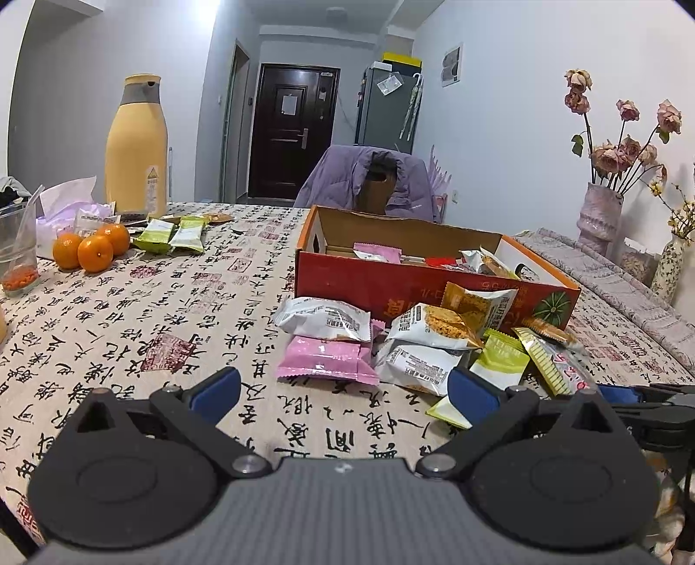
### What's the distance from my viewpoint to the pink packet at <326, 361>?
Approx. 23.1 centimetres.

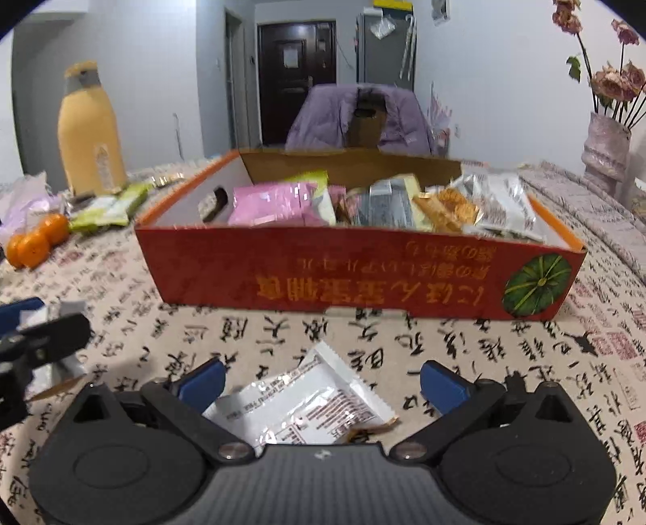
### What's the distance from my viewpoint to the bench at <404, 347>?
Approx. 18.4 centimetres.

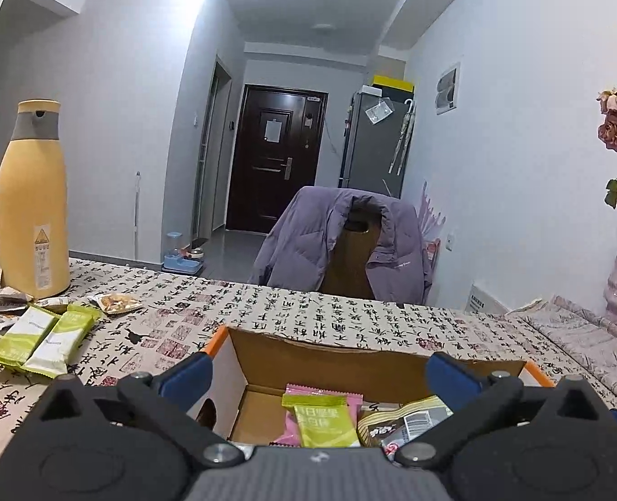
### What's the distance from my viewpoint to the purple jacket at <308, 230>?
Approx. 115.1 centimetres.

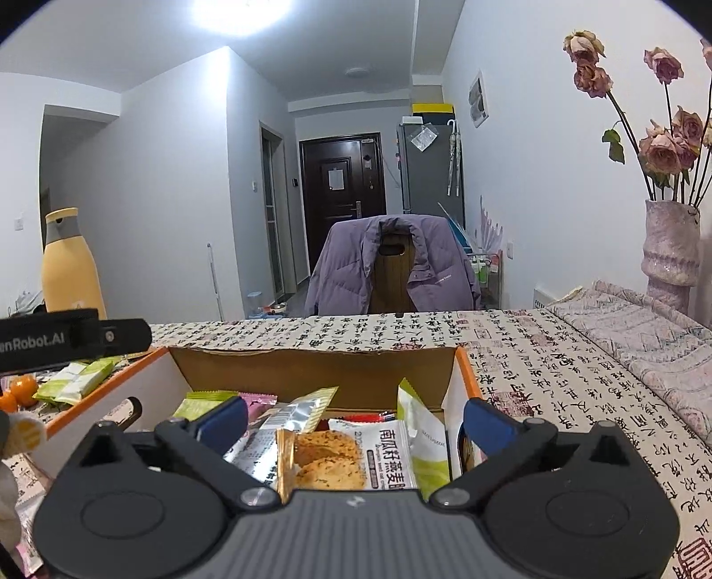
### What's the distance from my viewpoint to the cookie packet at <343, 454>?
Approx. 17.3 centimetres.

